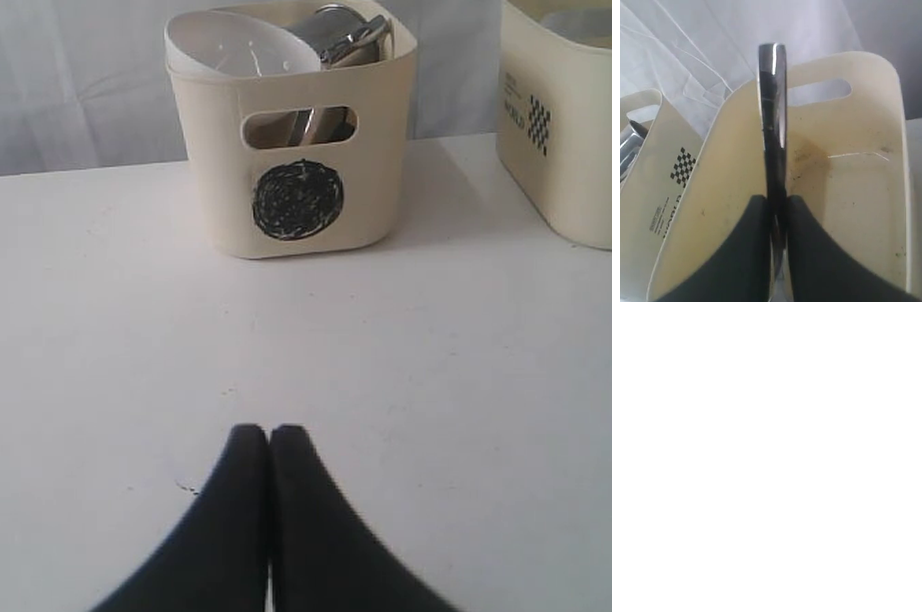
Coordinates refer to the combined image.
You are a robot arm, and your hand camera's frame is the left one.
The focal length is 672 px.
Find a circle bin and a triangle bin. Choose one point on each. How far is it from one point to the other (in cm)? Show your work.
Circle bin: at (296, 160), depth ≈ 46.9 cm
Triangle bin: at (603, 119), depth ≈ 43.5 cm
Difference across the image ≈ 19.5 cm
Depth difference = 46.9 - 43.5 = 3.4 cm
Straight-line distance = √(difference across the image² + depth difference²) = √(19.5² + 3.4²) = 19.8 cm
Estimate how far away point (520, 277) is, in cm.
47.5
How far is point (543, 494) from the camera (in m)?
0.317
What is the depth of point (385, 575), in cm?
7.3
